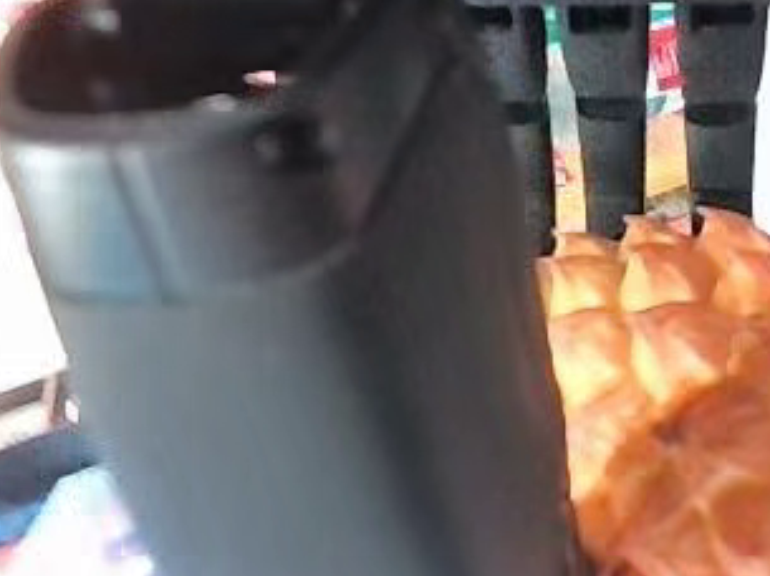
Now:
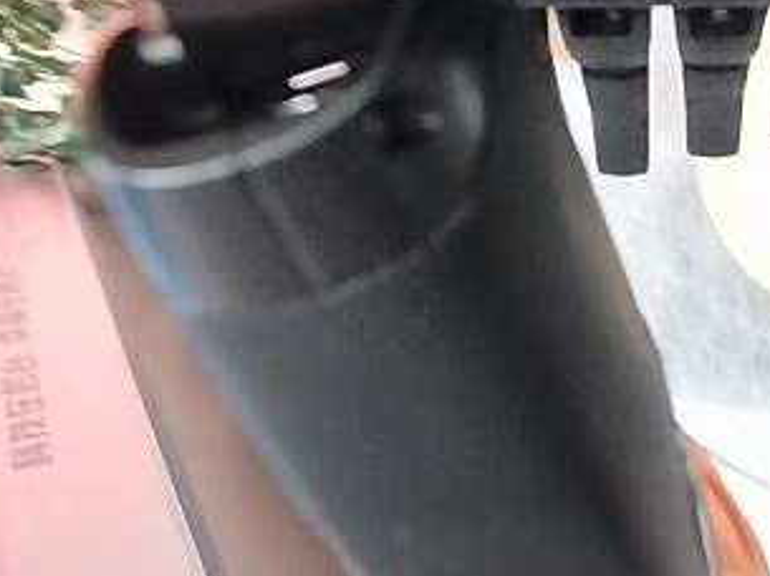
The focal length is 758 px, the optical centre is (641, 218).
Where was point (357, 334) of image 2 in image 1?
on the gripper
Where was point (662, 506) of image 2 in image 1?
on the gripper
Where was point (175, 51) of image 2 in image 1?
on the gripper
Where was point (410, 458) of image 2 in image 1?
on the gripper
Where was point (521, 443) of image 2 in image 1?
on the gripper
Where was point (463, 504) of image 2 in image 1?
on the gripper
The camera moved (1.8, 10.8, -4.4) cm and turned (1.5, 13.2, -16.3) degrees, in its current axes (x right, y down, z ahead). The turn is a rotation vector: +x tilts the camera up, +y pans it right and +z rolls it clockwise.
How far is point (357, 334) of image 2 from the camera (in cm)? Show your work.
Same point in image 1: it moves with the camera, so can't triangulate
Depth ≈ 5.2 cm
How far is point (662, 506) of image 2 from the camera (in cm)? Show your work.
Same point in image 1: it moves with the camera, so can't triangulate
Depth ≈ 8.0 cm
